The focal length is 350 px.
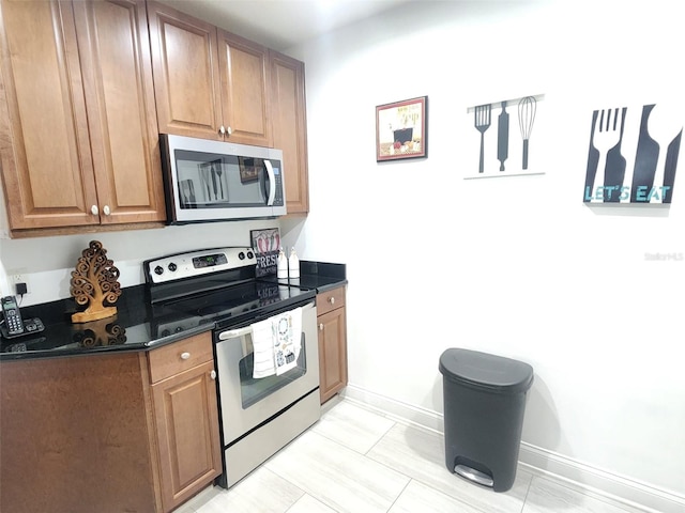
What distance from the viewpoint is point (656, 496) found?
5.24ft

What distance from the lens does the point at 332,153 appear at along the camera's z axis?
2426mm

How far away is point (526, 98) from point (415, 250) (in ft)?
3.20

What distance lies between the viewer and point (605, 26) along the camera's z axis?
1499mm

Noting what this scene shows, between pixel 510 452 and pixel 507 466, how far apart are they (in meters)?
0.08

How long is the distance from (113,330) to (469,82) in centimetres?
213

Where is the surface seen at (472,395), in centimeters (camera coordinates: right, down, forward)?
(64, 69, 171)

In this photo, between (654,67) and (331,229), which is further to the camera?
(331,229)

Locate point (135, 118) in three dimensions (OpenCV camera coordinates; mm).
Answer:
(-981, -656, 1648)

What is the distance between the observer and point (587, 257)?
1658 millimetres

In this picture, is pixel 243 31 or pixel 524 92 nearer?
pixel 524 92

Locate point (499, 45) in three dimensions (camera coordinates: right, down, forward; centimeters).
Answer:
(79, -107, 176)

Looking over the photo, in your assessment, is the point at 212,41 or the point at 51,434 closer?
the point at 51,434

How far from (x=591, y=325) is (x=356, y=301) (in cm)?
136

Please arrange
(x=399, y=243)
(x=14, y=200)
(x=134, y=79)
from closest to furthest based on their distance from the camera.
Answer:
(x=14, y=200) < (x=134, y=79) < (x=399, y=243)

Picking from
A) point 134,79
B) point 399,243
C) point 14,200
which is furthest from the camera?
point 399,243

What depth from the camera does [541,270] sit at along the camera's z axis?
1.78 meters

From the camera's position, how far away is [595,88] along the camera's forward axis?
60.9 inches

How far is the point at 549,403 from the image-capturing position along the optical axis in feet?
6.00

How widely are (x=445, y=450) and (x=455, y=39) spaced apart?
2.22m

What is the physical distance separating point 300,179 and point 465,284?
1332 millimetres

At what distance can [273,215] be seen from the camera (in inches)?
87.5

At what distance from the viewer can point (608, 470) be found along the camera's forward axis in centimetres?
171
